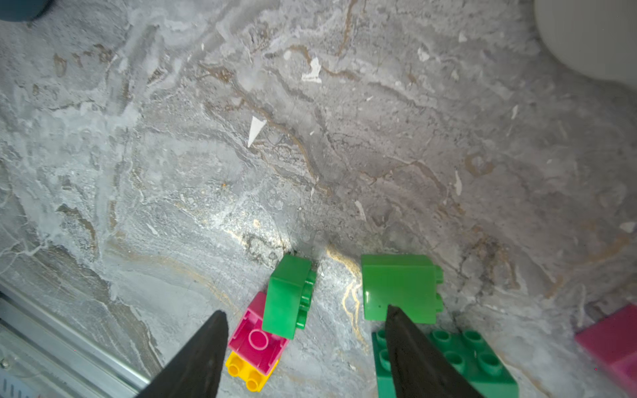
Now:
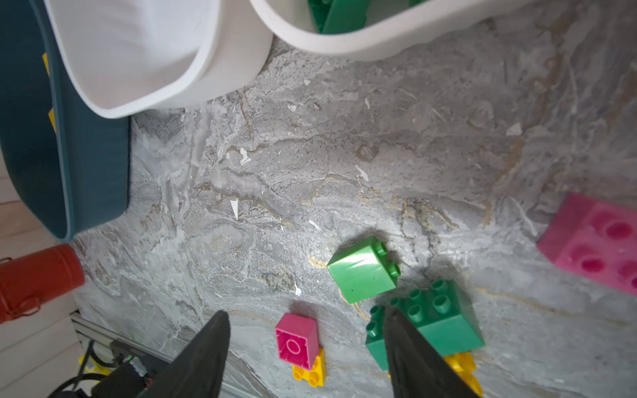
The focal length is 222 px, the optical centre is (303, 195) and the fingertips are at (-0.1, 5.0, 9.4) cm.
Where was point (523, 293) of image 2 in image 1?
[534, 371]
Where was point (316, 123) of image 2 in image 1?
[441, 95]
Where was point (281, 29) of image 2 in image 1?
out of view
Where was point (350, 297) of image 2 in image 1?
[370, 313]
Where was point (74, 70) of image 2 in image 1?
out of view
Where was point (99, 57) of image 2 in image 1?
out of view
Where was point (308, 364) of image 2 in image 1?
[268, 368]
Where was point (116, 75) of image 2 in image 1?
out of view
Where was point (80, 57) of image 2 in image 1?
out of view
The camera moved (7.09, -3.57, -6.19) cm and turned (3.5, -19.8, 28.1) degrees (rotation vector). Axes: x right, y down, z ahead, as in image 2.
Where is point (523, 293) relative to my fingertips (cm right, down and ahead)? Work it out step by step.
Match in image 1: (534, 371)
Lens distortion: small
With the camera's turn undone = (534, 371) rotated by (-3.5, 19.8, -28.1) degrees = (985, 275)
Parallax in x = 985 - 523 = 462 px
Pixels from centre = 985 - 303 = 682 px
Depth = (focal length * move right - pixels from centre * move ahead) / parallax = (222 * 7.09 - 682 * (-6.19)) / 462 = (1573.98 - (-4221.58)) / 462 = 5795.56 / 462 = 12.5 cm
Right of the camera: about 12.5 cm
Down from the camera: about 5.2 cm
Offset = (right, down, depth) - fingertips = (12.5, 5.2, 12.5) - (-0.1, 5.0, 9.4) = (12.6, 0.2, 3.1) cm
Is that point where the fingertips would close? no
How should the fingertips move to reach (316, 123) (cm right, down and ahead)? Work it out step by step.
Match in image 1: (441, 95)
Lens distortion: small
With the camera's turn undone = (441, 95) rotated by (-3.5, 19.8, -28.1) degrees = (481, -1)
Parallax in x = 481 - 316 = 165 px
Pixels from centre = 481 - 303 = 178 px
Depth = (focal length * move right - pixels from centre * move ahead) / parallax = (222 * 7.09 - 178 * (-6.19)) / 165 = (1573.98 - (-1101.82)) / 165 = 2675.8 / 165 = 16.2 cm
Right of the camera: about 1.0 cm
Down from the camera: about -4.9 cm
Offset = (right, down, depth) - fingertips = (1.0, -4.9, 16.2) - (-0.1, 5.0, 9.4) = (1.1, -9.9, 6.8) cm
Is that point where the fingertips would close? no
